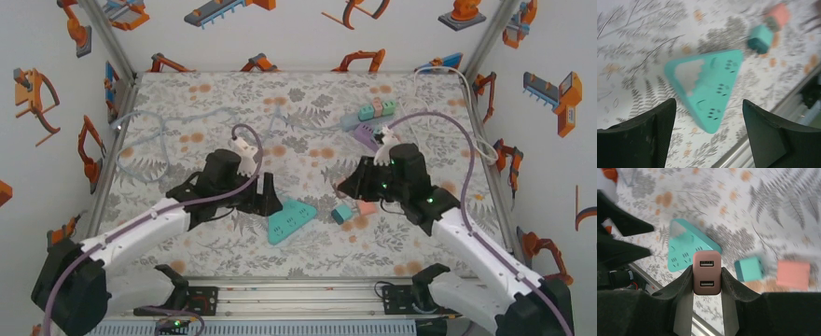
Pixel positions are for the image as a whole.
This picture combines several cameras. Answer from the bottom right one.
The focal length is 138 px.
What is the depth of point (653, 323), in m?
0.04
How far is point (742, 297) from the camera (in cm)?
7.0
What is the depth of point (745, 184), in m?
0.27
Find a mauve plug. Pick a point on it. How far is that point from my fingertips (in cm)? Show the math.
Where the fingertips would meet: pixel (708, 269), depth: about 14.9 cm
Mauve plug: pixel (706, 281), depth: about 13.0 cm
Forward = object depth - fingertip depth = 13.0 - 14.9 = -1.9 cm
Right of the fingertips: about -0.1 cm
Down from the fingertips: about 1.0 cm
Straight-line distance = sqrt(forward^2 + right^2 + down^2) = sqrt((-1.9)^2 + (-0.1)^2 + 1.0^2) = 2.1 cm
